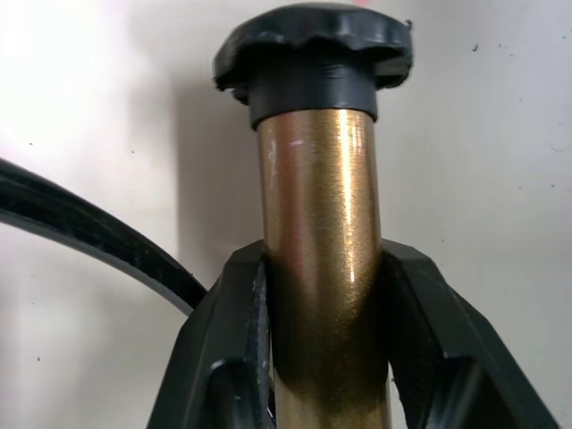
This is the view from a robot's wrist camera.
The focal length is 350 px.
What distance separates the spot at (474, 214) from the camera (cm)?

11.2 centimetres

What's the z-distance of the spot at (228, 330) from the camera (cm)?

6.2 centimetres

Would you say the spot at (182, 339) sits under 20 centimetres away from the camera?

Yes

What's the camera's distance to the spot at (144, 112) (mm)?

93 millimetres

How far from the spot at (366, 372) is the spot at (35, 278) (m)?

0.086 metres

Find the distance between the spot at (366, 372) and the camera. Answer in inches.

3.0 inches

